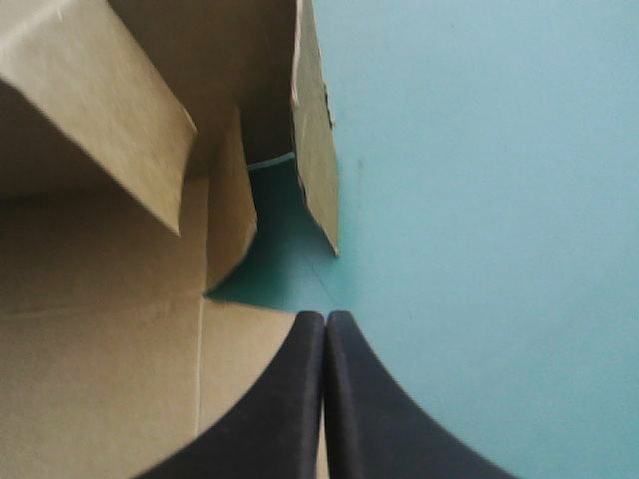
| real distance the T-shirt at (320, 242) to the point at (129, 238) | not in view |
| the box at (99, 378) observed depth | 12.8 inches |
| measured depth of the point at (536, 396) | 11.6 inches |
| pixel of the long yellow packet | not in view |
